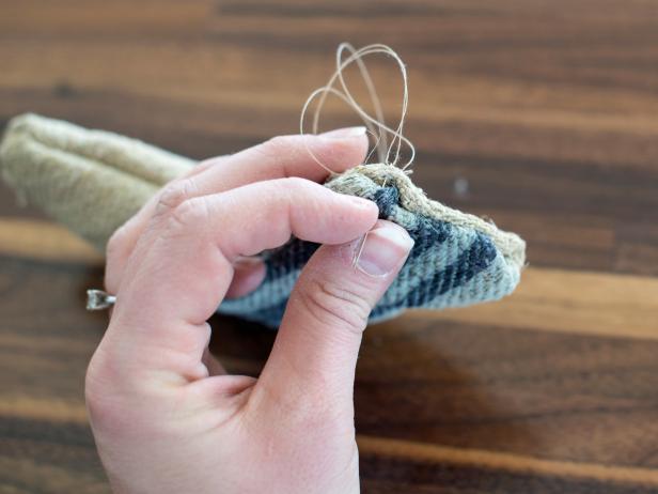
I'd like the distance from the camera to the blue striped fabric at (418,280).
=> about 307 mm
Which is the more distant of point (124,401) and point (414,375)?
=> point (414,375)
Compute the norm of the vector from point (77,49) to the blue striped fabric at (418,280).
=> about 214 mm
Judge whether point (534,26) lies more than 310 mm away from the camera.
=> yes
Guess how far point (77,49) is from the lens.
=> about 444 mm
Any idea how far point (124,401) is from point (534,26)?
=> about 243 mm
